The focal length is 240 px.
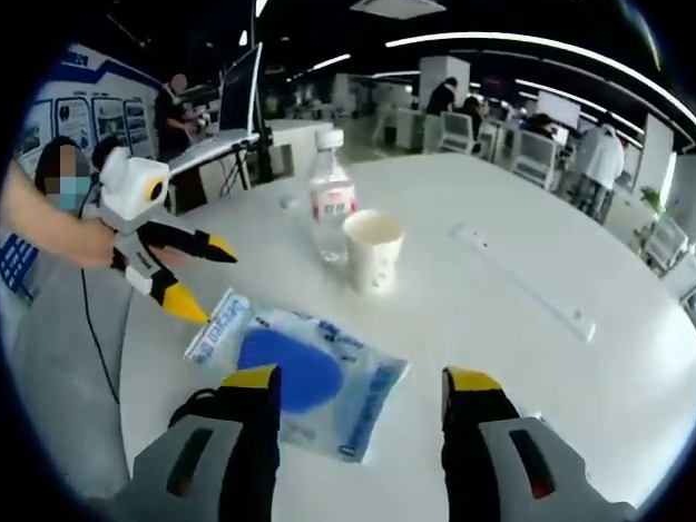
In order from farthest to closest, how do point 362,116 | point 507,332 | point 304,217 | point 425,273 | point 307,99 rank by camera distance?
point 362,116 → point 307,99 → point 304,217 → point 425,273 → point 507,332

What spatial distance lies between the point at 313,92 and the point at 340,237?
4711 mm

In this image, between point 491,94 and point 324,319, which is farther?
point 491,94

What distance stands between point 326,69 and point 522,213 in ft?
15.640

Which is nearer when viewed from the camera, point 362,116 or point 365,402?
point 365,402

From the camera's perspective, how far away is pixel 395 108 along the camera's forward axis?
388.0 cm

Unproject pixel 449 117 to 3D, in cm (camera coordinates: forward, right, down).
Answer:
(232.2, 122.5, -178.7)

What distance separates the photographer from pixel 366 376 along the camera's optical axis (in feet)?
0.630

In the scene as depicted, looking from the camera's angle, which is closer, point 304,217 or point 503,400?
point 503,400

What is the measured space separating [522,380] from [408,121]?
171.89 inches

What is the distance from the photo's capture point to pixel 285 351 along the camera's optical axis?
0.215 meters

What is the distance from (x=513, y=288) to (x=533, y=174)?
238.1 cm

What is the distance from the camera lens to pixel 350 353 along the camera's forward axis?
21.3cm

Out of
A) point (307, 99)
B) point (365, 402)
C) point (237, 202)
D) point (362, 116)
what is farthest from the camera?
point (362, 116)

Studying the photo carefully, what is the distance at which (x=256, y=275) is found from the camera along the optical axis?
319mm

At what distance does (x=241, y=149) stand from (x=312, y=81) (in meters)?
4.459

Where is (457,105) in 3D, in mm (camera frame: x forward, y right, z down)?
(2349, 1398, -2061)

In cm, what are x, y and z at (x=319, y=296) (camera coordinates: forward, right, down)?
(28.4, -3.5, 4.3)

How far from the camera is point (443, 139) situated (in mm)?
2601

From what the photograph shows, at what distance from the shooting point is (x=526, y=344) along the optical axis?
203mm

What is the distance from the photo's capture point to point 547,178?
5.248 ft

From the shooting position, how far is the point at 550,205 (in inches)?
20.08

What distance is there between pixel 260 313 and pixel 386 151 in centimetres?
407.9
